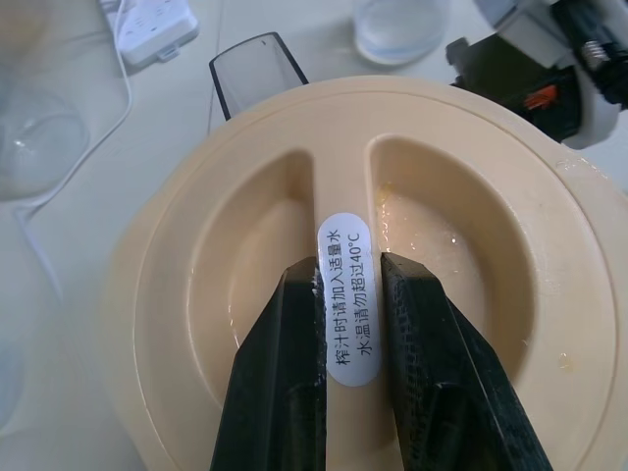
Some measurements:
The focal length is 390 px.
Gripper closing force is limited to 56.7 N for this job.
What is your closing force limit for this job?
56.7 N

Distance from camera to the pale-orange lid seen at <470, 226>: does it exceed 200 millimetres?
Nope.

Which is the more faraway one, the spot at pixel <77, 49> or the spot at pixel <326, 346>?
The spot at pixel <77, 49>.

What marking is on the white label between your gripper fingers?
Two lines of dark Chinese text, including "40°C".

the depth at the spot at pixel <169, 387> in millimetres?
96 millimetres.

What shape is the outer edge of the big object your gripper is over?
Its outer edge is round.

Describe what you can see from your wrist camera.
My two dark gripper fingers are on either side of the raised bar across a large peach-coloured lid. Behind it are a white surface, some clear containers, a white cable and part of some black and white equipment with an orange-red detail.

